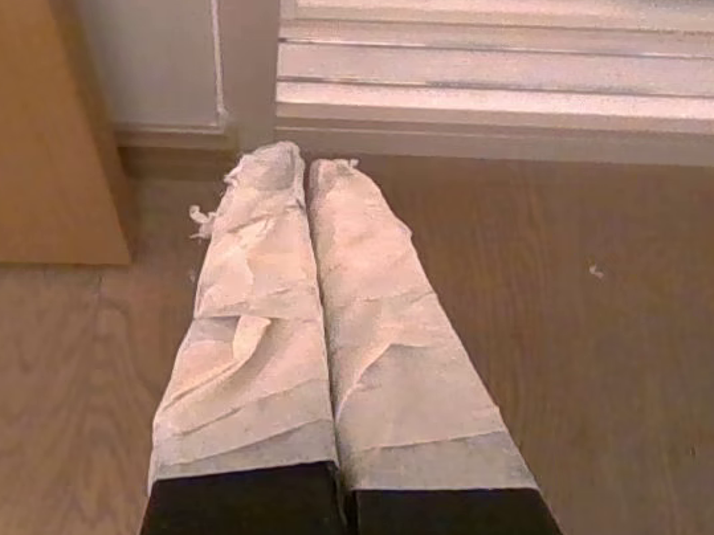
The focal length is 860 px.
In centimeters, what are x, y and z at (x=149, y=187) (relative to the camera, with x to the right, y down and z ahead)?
(-19.2, -7.3, 77.6)

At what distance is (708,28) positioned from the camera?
32.52 inches

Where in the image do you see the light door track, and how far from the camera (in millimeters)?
[664,94], 797 millimeters

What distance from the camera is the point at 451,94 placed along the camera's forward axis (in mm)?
773

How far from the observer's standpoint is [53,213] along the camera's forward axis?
62.5 cm

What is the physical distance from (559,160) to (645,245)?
0.11 meters

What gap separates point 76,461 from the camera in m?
0.68

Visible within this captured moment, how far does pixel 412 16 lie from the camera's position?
0.79m

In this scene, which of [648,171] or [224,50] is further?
[648,171]

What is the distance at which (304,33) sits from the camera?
2.555 feet

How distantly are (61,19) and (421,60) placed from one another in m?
0.41

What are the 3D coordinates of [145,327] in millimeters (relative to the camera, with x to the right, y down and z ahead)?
(-182, 52, 726)

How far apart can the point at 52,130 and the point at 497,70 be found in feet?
1.39

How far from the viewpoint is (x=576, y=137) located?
2.664 feet

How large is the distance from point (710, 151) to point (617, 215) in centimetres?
10.3

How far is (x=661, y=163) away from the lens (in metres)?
0.85
